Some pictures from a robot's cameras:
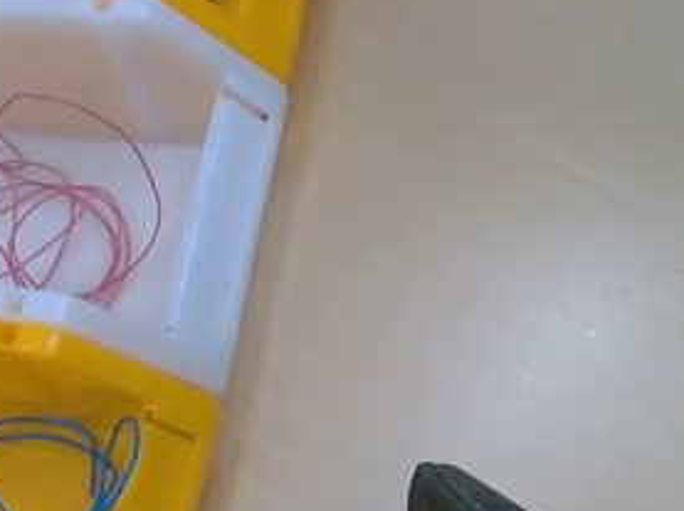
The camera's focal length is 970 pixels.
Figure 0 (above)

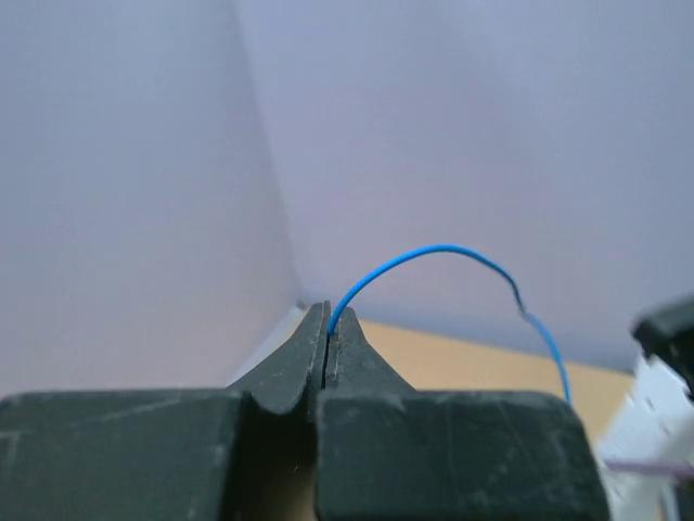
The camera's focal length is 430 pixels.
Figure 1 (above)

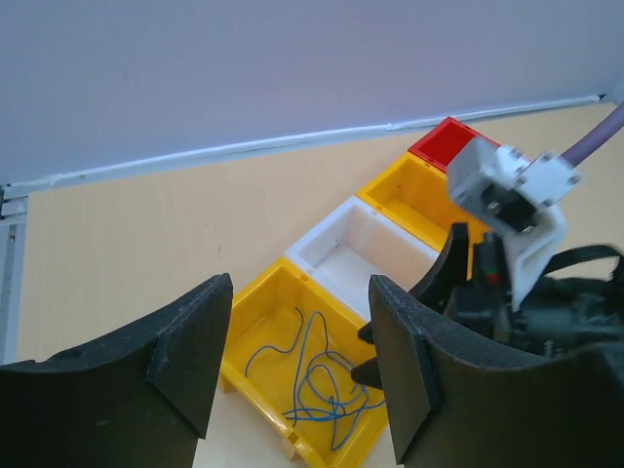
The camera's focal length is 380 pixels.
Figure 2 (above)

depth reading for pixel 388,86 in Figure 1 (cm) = 70.3
